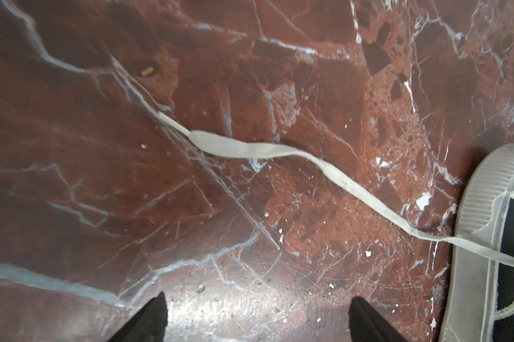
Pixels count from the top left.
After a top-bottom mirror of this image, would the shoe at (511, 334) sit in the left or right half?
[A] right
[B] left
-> A
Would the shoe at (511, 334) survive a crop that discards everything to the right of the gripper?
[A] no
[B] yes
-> A
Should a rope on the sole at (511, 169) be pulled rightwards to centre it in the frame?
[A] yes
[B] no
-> B
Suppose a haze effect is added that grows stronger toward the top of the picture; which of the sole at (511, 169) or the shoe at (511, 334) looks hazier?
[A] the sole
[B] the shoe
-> A
